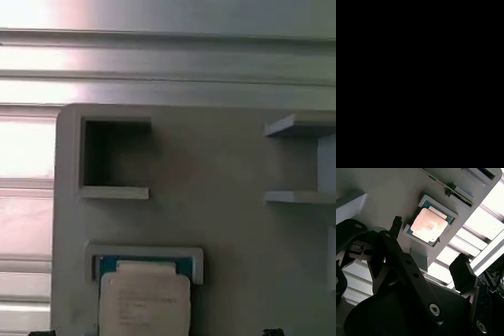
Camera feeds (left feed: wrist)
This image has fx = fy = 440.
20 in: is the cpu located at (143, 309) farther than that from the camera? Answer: No
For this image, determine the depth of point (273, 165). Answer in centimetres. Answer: 23.0 cm
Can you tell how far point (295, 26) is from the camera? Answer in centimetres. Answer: 24.1 cm
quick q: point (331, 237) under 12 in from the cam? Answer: Yes
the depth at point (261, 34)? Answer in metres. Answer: 0.239 m
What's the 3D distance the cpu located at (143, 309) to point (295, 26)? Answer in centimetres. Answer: 16.8 cm
